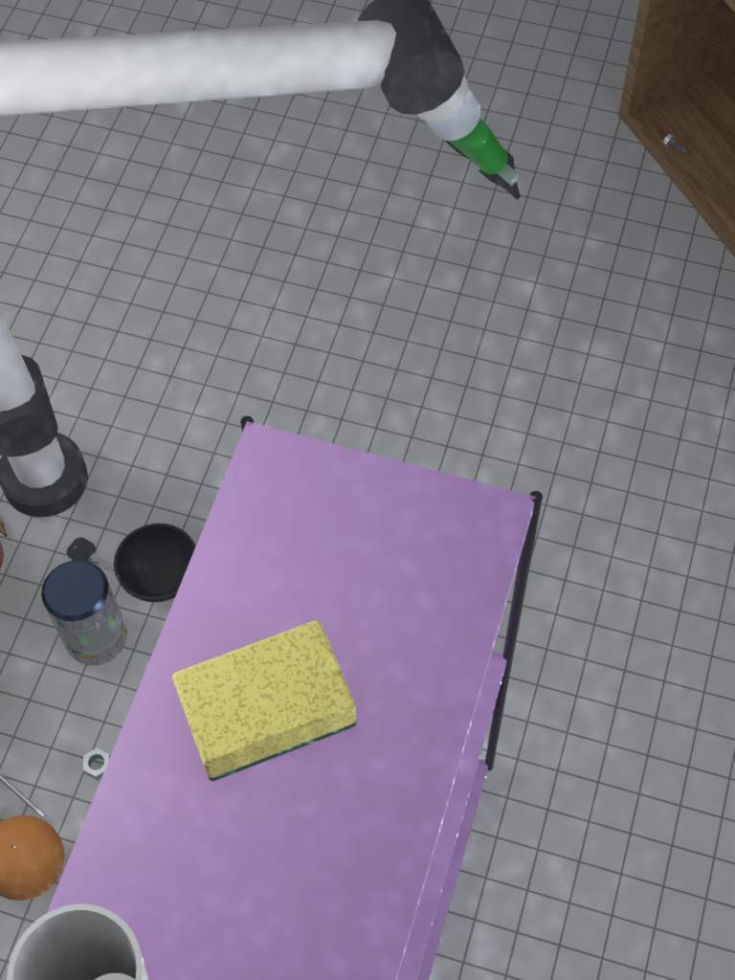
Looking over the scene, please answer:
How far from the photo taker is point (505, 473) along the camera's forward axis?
164.1 centimetres

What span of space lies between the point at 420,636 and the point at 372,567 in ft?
0.189

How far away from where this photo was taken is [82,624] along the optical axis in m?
1.445

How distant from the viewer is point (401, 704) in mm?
914

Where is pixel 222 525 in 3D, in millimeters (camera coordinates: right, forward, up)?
(-96, 975, -24)

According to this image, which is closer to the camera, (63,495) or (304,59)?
(304,59)

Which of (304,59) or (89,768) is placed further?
(89,768)

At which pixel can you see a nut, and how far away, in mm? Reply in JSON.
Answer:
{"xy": [91, 758], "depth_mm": 1483}

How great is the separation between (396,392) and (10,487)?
0.444m

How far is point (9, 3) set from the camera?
6.572 feet

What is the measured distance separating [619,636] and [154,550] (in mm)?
503

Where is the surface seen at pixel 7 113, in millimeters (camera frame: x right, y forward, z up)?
(-278, 1143, 291)

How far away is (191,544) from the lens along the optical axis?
1568 mm

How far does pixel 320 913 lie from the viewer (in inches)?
33.60

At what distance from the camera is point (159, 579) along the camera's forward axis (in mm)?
1581

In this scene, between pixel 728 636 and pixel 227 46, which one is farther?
pixel 728 636

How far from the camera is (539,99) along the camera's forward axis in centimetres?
190.5

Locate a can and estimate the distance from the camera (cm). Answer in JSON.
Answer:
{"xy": [84, 612], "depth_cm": 143.6}

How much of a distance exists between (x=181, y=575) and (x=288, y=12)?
0.840 meters
